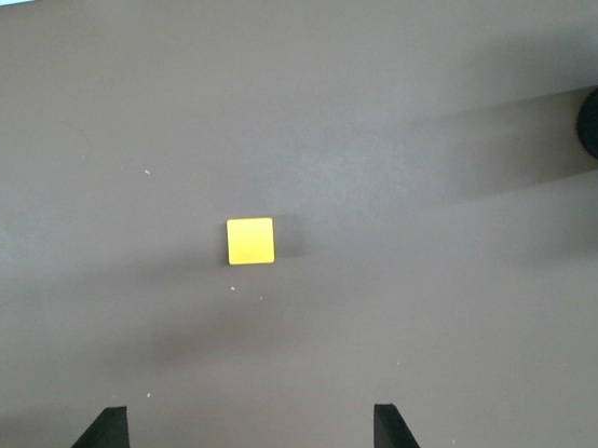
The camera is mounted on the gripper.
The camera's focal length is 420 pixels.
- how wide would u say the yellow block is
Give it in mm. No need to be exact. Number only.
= 49
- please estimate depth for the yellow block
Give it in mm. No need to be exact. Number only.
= 456
